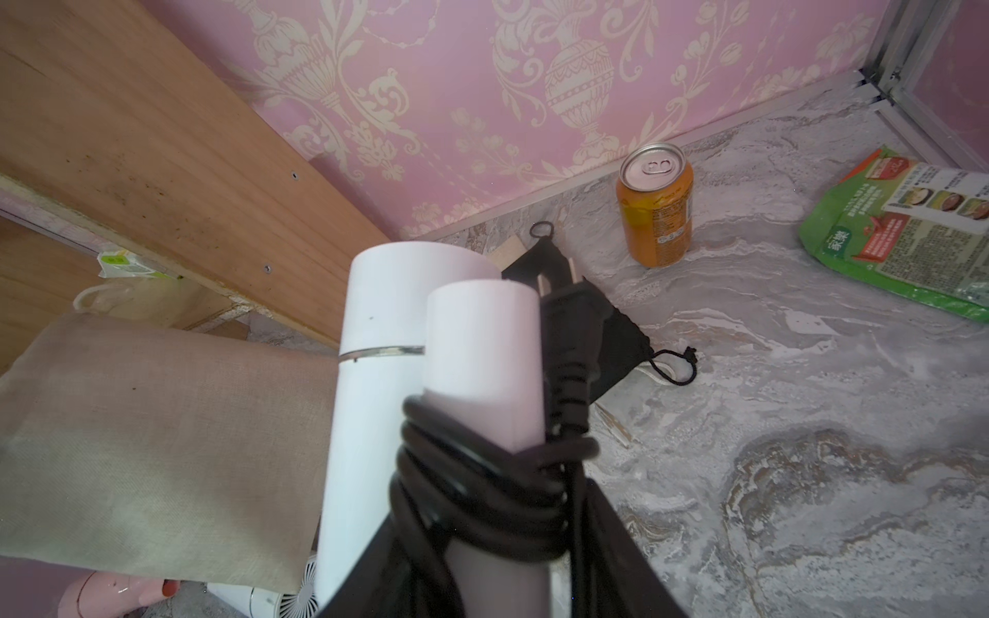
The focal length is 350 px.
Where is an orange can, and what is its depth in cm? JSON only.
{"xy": [654, 189], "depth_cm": 29.8}
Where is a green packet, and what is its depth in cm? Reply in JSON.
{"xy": [898, 228], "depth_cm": 29.3}
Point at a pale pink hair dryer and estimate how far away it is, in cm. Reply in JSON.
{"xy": [101, 595], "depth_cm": 45.3}
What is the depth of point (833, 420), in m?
0.273
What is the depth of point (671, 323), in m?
0.356
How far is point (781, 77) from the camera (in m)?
0.419
